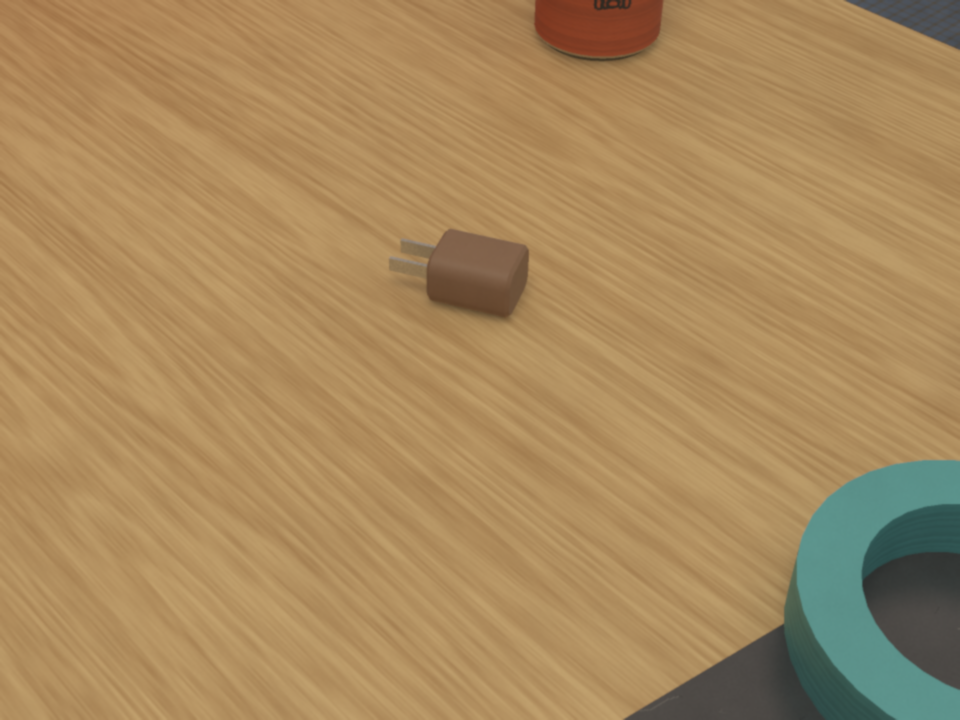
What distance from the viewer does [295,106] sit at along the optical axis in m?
0.662

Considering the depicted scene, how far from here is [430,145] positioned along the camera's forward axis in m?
0.639

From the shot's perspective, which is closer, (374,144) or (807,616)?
(807,616)

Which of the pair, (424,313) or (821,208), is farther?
(821,208)

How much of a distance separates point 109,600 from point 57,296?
0.162 meters

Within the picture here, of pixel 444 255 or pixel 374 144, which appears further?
pixel 374 144

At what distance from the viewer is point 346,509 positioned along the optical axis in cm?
47.0

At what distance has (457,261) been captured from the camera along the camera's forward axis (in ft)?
1.762

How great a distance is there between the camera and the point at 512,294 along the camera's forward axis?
53.9cm

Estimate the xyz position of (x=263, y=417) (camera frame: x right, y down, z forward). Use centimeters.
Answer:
(-8.0, 2.1, 50.2)

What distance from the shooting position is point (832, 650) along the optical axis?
399 millimetres

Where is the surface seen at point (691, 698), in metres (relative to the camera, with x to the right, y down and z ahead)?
(0.064, 0.103, 0.414)

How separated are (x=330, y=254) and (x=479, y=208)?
0.235ft

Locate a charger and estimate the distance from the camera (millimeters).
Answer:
[469, 271], 535 millimeters

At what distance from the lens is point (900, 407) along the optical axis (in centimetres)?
51.1

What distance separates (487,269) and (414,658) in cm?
17.0

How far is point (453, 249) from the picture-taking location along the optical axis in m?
0.542

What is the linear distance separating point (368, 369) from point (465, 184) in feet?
0.425
